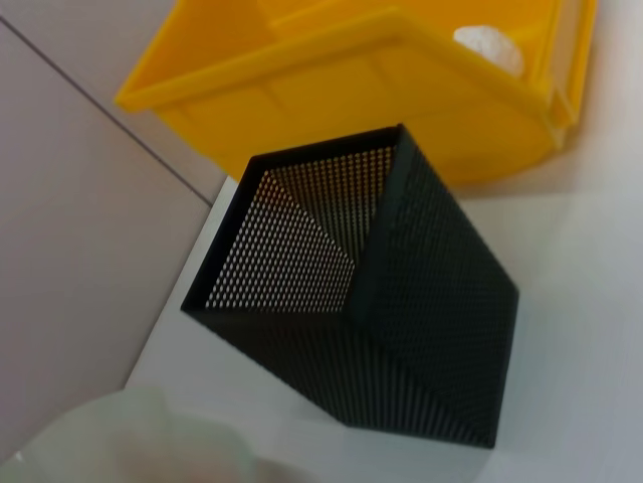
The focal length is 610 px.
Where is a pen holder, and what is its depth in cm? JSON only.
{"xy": [351, 303], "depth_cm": 16.9}
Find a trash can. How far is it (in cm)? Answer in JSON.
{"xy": [403, 92], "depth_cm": 26.4}
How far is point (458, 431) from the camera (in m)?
0.229
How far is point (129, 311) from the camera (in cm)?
39.3
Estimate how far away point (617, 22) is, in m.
0.324
